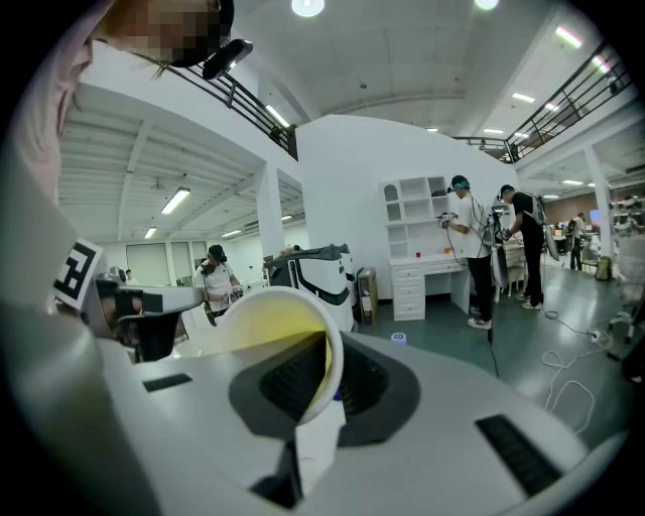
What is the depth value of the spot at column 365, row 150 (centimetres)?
Roughly 216.4 cm.
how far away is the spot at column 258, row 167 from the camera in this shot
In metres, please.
Roughly 1.813 m.
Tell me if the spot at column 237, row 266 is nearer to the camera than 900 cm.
Yes.
